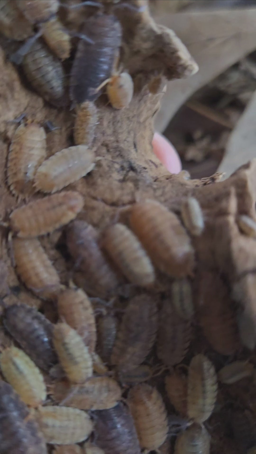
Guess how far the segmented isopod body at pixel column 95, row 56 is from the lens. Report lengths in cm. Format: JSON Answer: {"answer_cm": 8.4}
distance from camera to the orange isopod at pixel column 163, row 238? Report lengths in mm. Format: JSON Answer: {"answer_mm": 80}
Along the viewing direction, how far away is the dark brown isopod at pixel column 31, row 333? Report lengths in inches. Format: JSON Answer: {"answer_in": 3.3}
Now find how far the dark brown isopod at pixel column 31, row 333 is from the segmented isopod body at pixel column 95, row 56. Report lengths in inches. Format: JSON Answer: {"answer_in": 1.7}
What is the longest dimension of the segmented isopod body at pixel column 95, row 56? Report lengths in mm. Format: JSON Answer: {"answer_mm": 14}
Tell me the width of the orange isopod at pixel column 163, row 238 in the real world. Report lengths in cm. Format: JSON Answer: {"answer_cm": 0.6}
